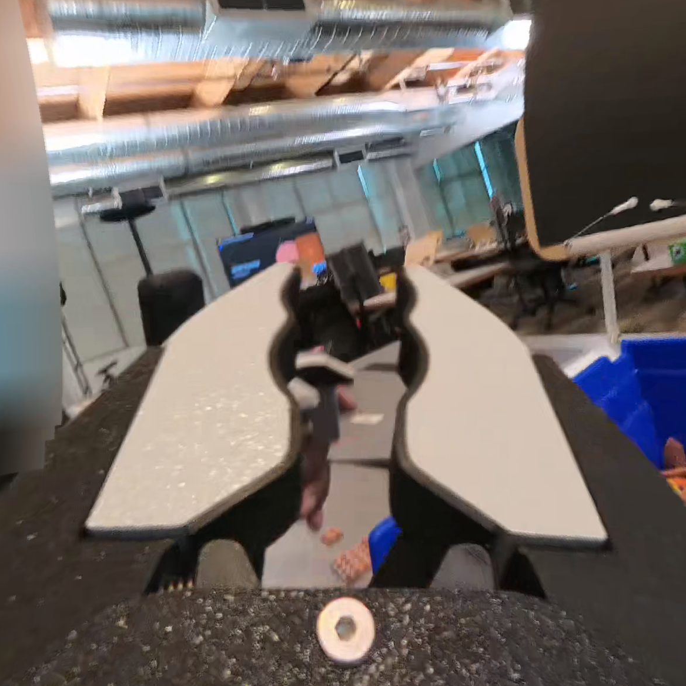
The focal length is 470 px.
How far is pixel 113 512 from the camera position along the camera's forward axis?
6.7 cm

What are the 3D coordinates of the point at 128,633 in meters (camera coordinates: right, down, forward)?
(-0.022, 0.030, 0.052)

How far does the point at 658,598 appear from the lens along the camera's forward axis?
6.0 cm

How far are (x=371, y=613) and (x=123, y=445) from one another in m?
0.04

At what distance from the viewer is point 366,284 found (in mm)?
2448

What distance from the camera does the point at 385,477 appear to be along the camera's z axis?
1.709ft

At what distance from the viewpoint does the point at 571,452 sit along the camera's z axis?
3.01 inches

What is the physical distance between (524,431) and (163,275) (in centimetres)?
30.4

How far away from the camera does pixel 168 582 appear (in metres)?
0.07

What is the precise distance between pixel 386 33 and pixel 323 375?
13.086 ft

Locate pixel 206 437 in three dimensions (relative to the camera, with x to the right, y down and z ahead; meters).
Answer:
(-0.022, 0.015, 0.078)

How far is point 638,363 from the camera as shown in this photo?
37.9cm

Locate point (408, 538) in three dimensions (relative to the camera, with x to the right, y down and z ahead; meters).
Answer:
(0.010, 0.031, 0.079)

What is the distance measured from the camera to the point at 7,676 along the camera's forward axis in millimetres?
53

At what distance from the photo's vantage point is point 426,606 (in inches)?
2.17

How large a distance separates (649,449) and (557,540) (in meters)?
0.38
